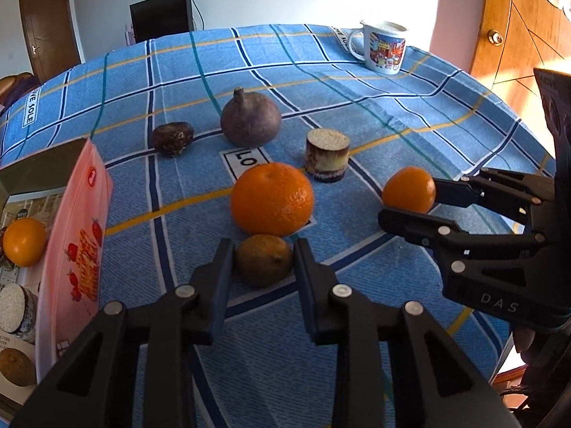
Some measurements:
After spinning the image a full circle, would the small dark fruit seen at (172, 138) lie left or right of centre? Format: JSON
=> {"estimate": "left"}
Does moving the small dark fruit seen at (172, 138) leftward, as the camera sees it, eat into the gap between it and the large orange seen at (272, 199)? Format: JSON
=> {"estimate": "no"}
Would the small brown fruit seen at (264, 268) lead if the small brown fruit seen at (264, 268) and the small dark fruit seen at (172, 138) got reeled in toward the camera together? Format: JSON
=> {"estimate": "yes"}
